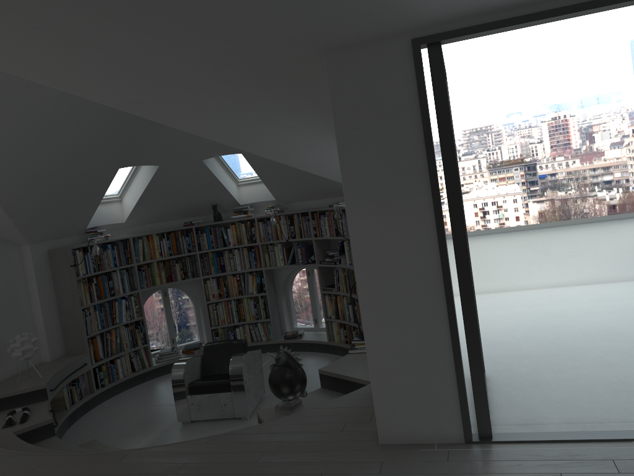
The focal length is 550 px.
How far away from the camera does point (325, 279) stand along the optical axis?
775cm

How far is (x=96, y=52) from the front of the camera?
10.7 ft

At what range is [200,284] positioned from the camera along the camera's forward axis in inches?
334

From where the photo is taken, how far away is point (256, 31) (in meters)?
3.12

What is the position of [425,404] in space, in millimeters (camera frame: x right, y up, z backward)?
(658, -1112, -3341)

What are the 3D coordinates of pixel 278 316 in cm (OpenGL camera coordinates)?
(-60, -146, -844)

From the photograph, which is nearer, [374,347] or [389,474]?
[389,474]

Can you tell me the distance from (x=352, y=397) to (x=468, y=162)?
647 inches

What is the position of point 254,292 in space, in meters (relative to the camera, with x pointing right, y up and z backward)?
(-0.94, -1.07, -8.22)

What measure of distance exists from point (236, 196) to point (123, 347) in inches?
104

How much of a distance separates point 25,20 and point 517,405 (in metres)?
3.81

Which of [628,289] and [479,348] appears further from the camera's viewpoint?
[628,289]

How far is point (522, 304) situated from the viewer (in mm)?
6244

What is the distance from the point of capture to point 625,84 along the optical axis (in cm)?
1657

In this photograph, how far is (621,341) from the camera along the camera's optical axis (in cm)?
460

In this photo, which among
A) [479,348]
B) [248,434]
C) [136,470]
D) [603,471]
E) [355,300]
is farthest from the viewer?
[355,300]

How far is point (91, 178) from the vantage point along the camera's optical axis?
6409 millimetres

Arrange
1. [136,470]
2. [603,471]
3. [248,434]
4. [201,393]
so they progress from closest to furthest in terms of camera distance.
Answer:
1. [603,471]
2. [136,470]
3. [248,434]
4. [201,393]

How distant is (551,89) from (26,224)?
54.5ft

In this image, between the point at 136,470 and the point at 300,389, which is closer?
the point at 136,470

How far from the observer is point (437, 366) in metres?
3.30

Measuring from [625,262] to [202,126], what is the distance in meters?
5.30

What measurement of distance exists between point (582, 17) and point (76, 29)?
17.8 m
